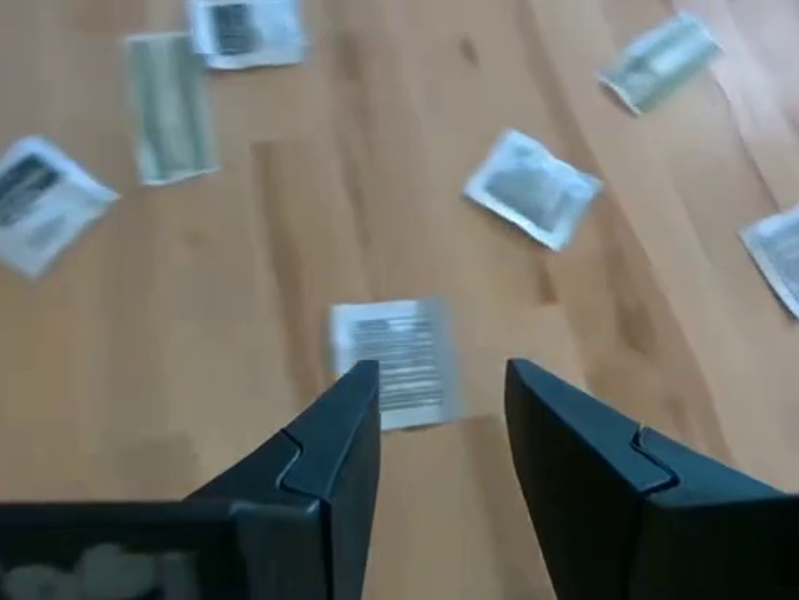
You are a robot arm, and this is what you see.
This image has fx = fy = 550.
### What move in the gripper's own frame would carry the fingertips to the square white packet seen at (30, 202)? A rough figure will do. Tell me briefly.
The move is 18 cm to the left, 1 cm up and 15 cm forward.

